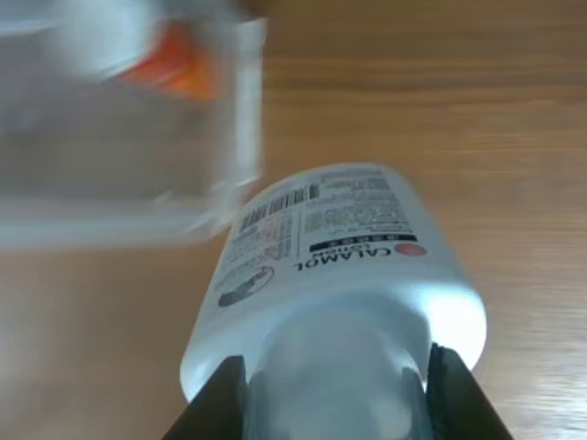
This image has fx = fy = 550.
how far is the spot at (x=579, y=94) from the spot at (x=411, y=130) in real life

9.6 centimetres

What distance separates the spot at (x=411, y=130) from the camera?

31.6 centimetres

Report the point-to-point distance between the spot at (x=323, y=47) and the spot at (x=106, y=202).

16.8 centimetres

Find the distance between the spot at (x=155, y=219) and the camera.

34.9 centimetres

Depth of the spot at (x=106, y=202) from the viewer?

35.3 centimetres

How far does the camera sit from the spot at (x=486, y=185)?

31.4 centimetres

